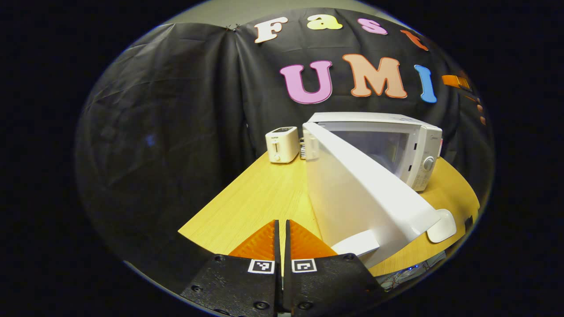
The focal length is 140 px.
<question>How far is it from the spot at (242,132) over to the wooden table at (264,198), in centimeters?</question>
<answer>61.3 centimeters</answer>
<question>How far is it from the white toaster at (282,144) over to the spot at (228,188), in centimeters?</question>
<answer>32.8 centimeters</answer>
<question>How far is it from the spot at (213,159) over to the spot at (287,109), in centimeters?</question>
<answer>54.9 centimeters</answer>
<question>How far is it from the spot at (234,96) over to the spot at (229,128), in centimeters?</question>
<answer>24.3 centimeters</answer>
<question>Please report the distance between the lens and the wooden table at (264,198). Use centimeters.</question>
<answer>46.2 centimeters</answer>
